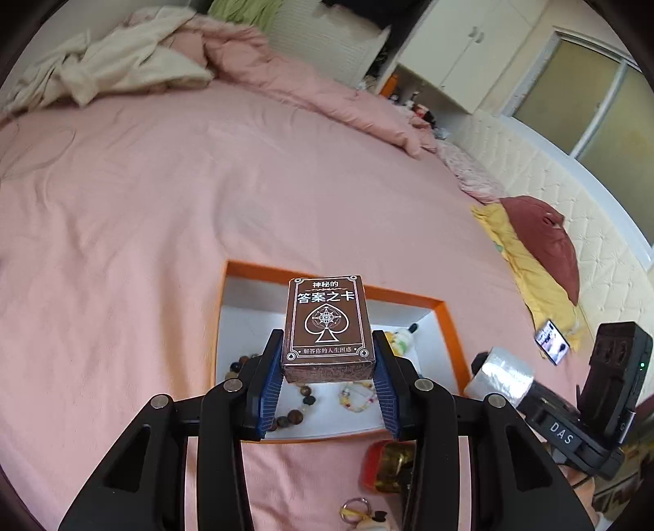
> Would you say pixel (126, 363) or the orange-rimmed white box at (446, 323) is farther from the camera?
The orange-rimmed white box at (446, 323).
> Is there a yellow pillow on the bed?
Yes, a yellow pillow is near the headboard.
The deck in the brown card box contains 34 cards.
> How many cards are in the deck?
The deck contains 34 cards.
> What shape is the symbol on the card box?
It is shaped like a spade.
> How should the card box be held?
Grip its sides gently, without crushing it.
